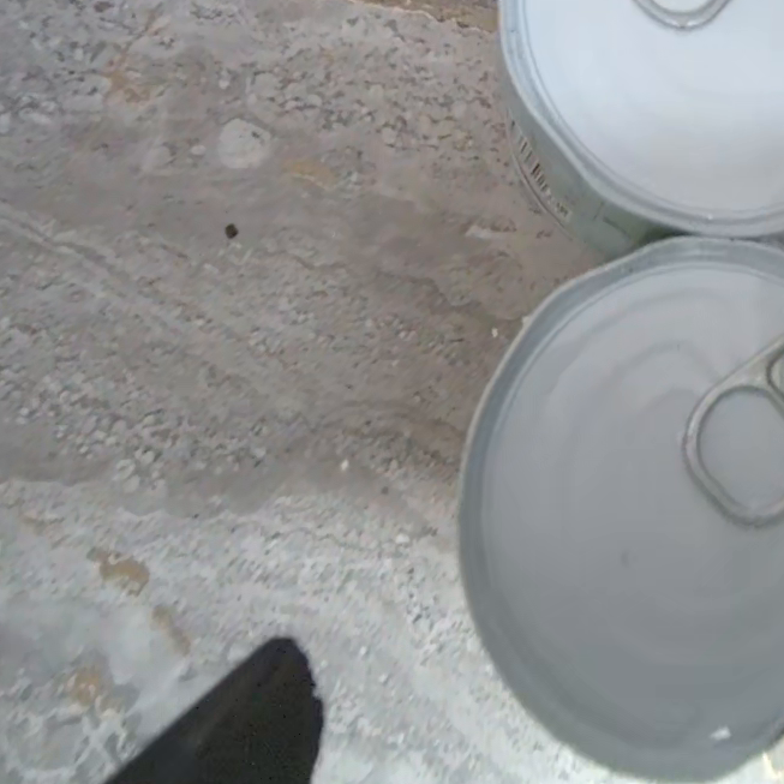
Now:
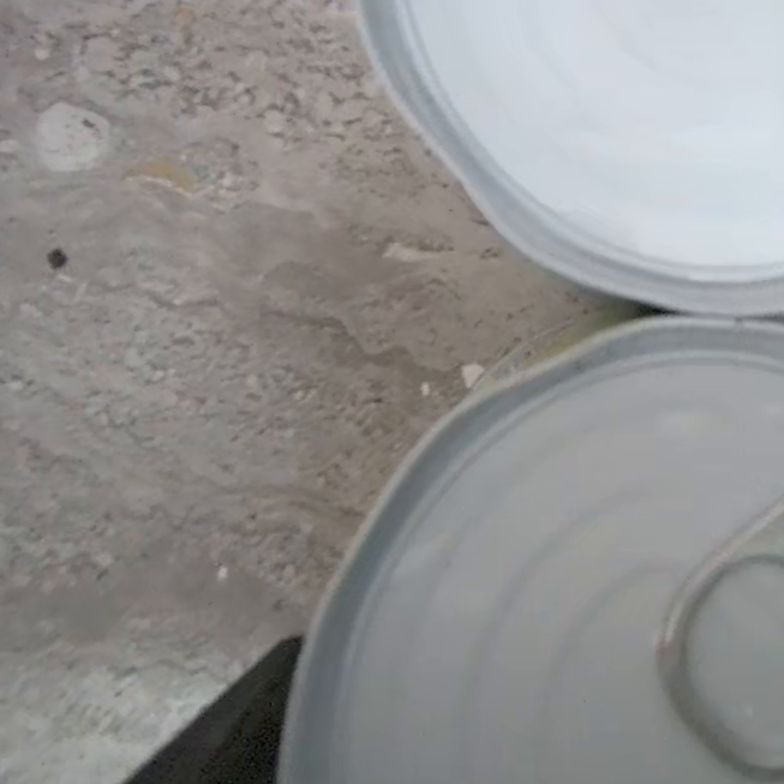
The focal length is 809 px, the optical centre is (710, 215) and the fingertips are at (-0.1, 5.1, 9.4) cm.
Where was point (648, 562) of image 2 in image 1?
[675, 389]
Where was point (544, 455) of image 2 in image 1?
[607, 324]
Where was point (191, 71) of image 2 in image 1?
[329, 98]
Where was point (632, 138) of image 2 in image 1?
[664, 129]
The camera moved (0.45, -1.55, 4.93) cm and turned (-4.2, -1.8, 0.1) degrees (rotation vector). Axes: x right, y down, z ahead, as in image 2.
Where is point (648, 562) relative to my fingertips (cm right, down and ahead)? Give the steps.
Match in image 1: (675, 389)
Lens distortion: small
Without the rotation = (675, 389) rotated by (4.2, 1.8, -0.1) degrees = (701, 328)
Parallax in y = 328 − 562 = -234 px
Pixels from centre = 328 − 215 = 113 px
Depth = (focal length × move down − pixels from centre × move ahead) / parallax = (809 × (-1.55) − 113 × 4.93) / (-234) = (-1253.95 − 557.09) / (-234) = -1811.04 / (-234) = 7.7 cm
Right of the camera ≈ -0.6 cm
Down from the camera ≈ 3.1 cm
Offset = (right, down, depth) − fingertips = (-0.6, 3.1, 7.7) − (-0.1, 5.1, 9.4) = (-0.5, -2.0, -1.7) cm
Is that point where the fingertips would close? no
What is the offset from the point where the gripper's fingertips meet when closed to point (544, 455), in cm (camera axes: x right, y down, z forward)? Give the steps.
Match in image 1: (607, 324)
Lens distortion: small
Without the rotation = (607, 324) rotated by (4.2, 1.8, -0.1) degrees = (634, 264)
Parallax in y = 264 − 455 = -191 px
Pixels from centre = 264 − 215 = 49 px
Depth = (focal length × move down − pixels from centre × move ahead) / parallax = (809 × (-1.55) − 49 × 4.93) / (-191) = (-1253.95 − 241.57) / (-191) = -1495.52 / (-191) = 7.8 cm
Right of the camera = (x − centre x) × depth / focal length = (544 − 710) × 7.8 / 809 = -1.6 cm
Down from the camera = (y − centre y) × depth / focal length = (455 − 215) × 7.8 / 809 = 2.3 cm
Offset = (right, down, depth) − fingertips = (-1.6, 2.3, 7.8) − (-0.1, 5.1, 9.4) = (-1.5, -2.8, -1.6) cm
Is that point where the fingertips would close? no
